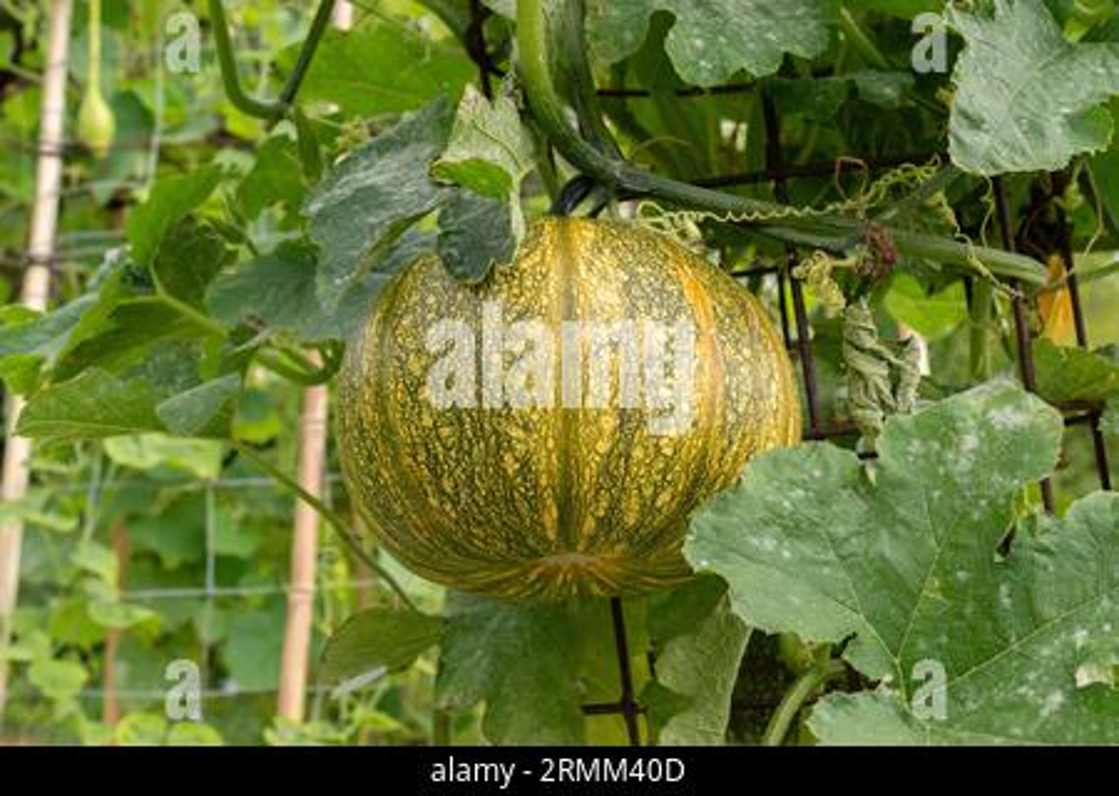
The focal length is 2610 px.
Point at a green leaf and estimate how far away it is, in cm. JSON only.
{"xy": [297, 289], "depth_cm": 152.0}
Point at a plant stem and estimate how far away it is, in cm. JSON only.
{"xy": [326, 516], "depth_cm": 156.3}
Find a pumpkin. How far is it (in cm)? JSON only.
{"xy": [558, 409], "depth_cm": 126.5}
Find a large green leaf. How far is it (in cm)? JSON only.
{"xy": [513, 670], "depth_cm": 149.5}
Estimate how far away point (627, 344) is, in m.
1.267
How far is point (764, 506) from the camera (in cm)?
120.8
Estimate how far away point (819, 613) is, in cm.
120.2
